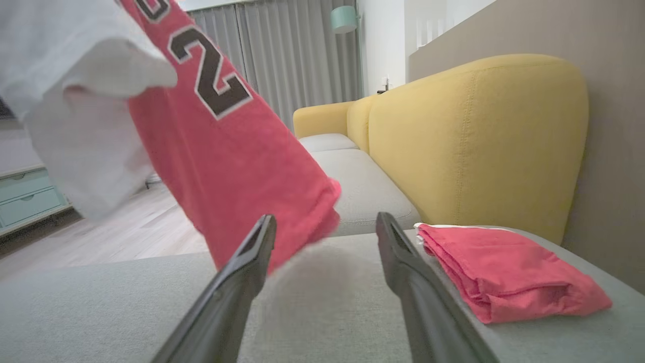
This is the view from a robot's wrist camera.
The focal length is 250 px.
**From pixel (146, 338), how far is the yellow armchair @ (478, 140)?
Options: 142.2 cm | 65.2 cm**
65.2 cm

**Of pixel (146, 338) and the yellow armchair @ (478, 140), which lies nearer to the camera?
Options: the yellow armchair @ (478, 140) | pixel (146, 338)**
pixel (146, 338)

**Pixel (568, 342) or pixel (522, 154): which one is farther away from the camera?
Options: pixel (568, 342) | pixel (522, 154)**
pixel (522, 154)

**Depth to pixel (336, 40), please.
Options: 934.5 cm | 1582.5 cm | 551.8 cm | 325.8 cm**
325.8 cm

**Which of pixel (350, 125) and pixel (530, 308) is at the front, depth-wise?
Options: pixel (350, 125) | pixel (530, 308)**
pixel (530, 308)

